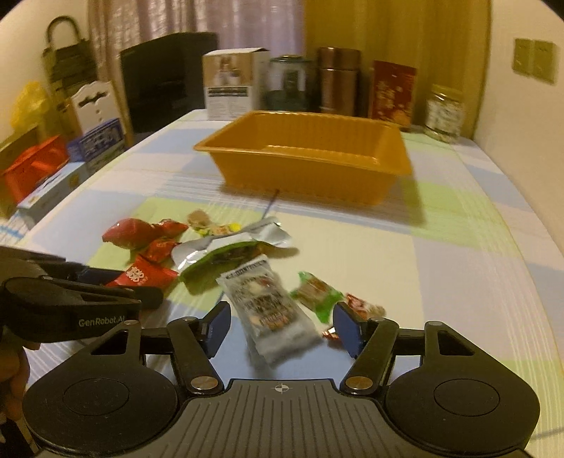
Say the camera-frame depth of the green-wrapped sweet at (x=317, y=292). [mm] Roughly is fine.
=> Roughly 201 millimeters
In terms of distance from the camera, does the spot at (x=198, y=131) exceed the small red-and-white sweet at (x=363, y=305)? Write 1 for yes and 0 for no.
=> 1
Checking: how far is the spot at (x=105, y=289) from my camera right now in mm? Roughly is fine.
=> Roughly 138 millimeters
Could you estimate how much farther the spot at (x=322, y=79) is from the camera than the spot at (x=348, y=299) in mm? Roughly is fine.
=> Roughly 322 millimeters
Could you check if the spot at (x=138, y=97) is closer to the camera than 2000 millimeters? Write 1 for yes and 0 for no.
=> 1
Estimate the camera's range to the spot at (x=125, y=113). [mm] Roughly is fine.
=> Roughly 1261 millimeters
